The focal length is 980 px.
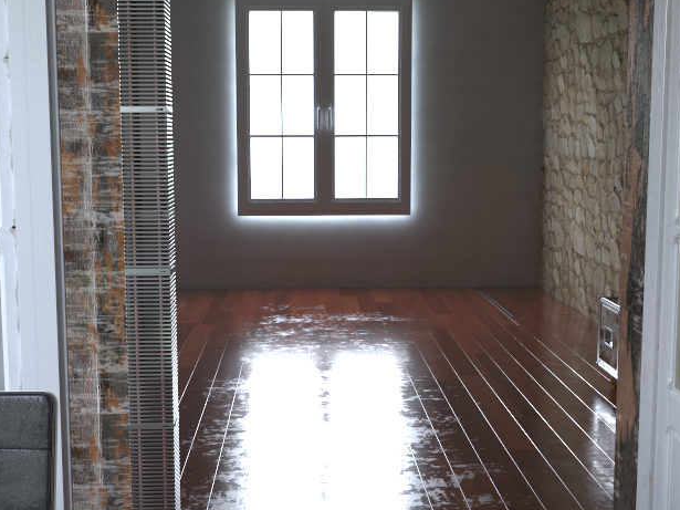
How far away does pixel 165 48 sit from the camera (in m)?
2.42

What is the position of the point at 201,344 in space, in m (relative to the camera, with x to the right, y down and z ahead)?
(-0.94, 0.61, 6.67)

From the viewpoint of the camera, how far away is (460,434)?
4685 mm

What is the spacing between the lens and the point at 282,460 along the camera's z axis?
14.1 ft

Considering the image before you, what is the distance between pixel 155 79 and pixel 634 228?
1526mm

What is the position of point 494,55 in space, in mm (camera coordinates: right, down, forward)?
(1411, -1815, 8936)

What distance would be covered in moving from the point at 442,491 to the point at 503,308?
4.34 meters

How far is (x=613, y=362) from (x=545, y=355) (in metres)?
1.01

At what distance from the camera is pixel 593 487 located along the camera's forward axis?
3.98 metres

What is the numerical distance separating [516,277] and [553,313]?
141 cm

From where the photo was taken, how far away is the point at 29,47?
238 cm

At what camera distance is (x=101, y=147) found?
2.42m

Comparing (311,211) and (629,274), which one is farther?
(311,211)

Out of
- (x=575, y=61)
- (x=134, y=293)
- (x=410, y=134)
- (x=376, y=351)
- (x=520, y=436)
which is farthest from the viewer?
(x=410, y=134)

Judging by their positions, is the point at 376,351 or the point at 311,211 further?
the point at 311,211

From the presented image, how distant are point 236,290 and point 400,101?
2.28 meters

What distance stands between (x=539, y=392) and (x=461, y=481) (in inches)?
60.2

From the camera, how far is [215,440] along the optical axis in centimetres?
458

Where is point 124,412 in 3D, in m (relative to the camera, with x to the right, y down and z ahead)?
(-0.55, 0.40, 2.50)

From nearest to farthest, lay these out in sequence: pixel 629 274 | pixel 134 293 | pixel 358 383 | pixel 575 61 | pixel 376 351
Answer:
pixel 134 293
pixel 629 274
pixel 358 383
pixel 376 351
pixel 575 61

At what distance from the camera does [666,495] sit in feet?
8.96

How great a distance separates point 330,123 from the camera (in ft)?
28.8

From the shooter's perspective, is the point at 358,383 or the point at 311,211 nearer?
the point at 358,383
